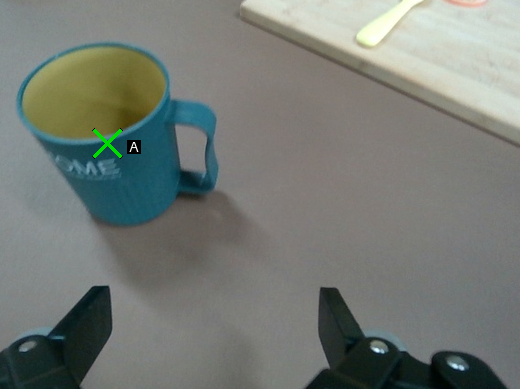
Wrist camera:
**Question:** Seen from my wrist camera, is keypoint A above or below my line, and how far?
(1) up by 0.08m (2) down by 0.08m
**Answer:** (1) up by 0.08m

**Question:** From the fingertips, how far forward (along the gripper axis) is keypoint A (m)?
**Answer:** 0.02m

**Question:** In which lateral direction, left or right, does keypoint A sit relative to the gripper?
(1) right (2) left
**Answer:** (2) left

